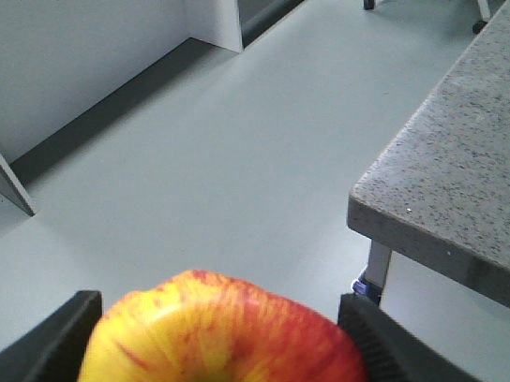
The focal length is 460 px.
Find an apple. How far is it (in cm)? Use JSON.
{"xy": [206, 360], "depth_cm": 8.8}
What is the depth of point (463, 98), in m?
0.430
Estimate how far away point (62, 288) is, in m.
1.364
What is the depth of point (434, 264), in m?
0.358
